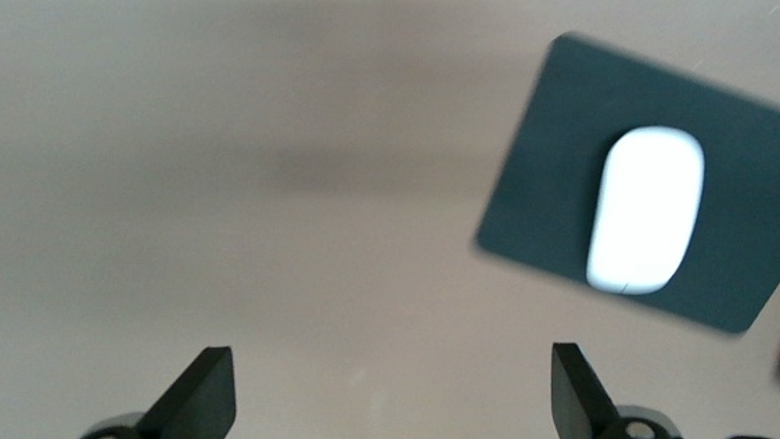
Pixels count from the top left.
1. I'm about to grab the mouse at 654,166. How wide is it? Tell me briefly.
Probably around 6.0 cm.
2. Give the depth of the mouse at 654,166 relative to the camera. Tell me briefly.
It's 31.9 cm away.
